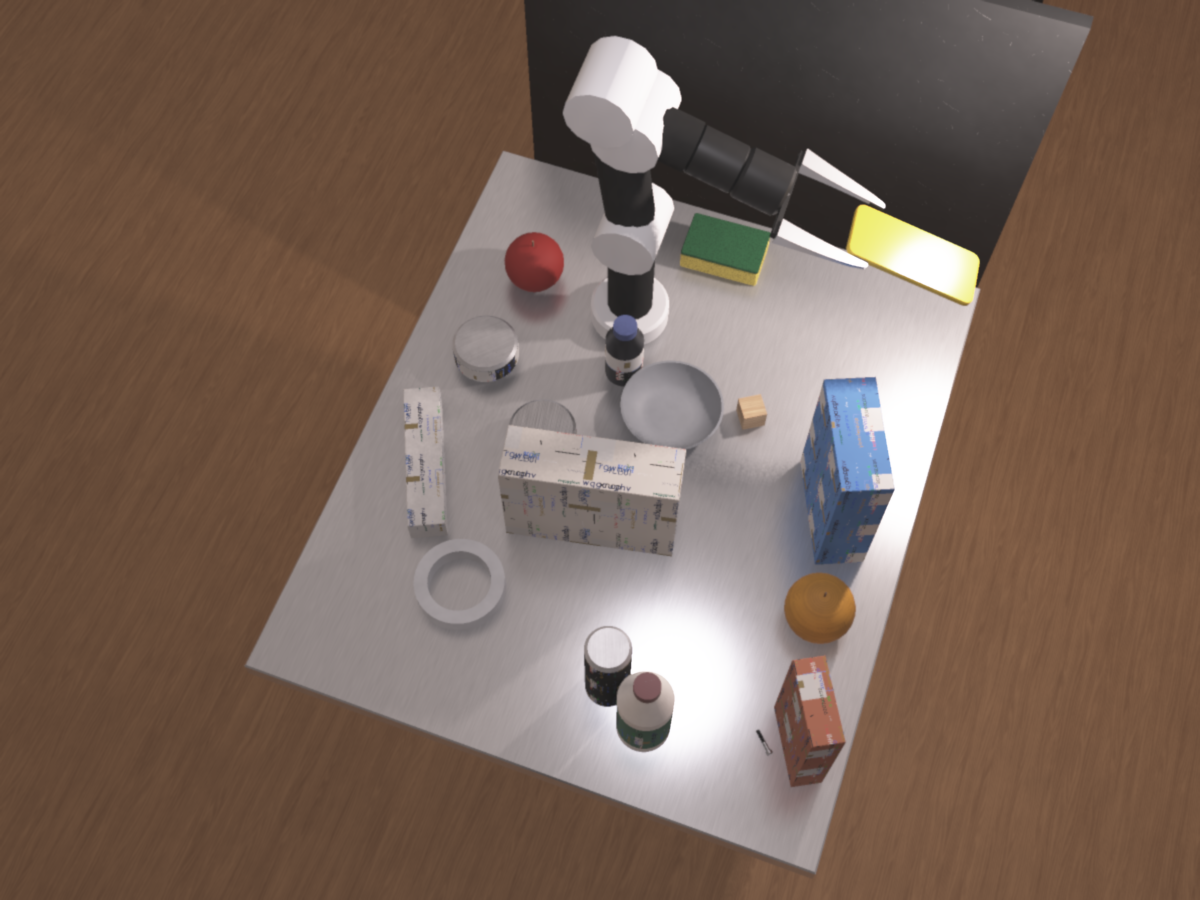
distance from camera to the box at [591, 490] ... 1.53 meters.
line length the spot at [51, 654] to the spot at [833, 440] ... 1.70 meters.
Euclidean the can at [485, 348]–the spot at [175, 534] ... 1.17 meters.
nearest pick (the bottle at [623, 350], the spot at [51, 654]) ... The bottle at [623, 350].
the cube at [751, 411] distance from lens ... 1.72 meters.
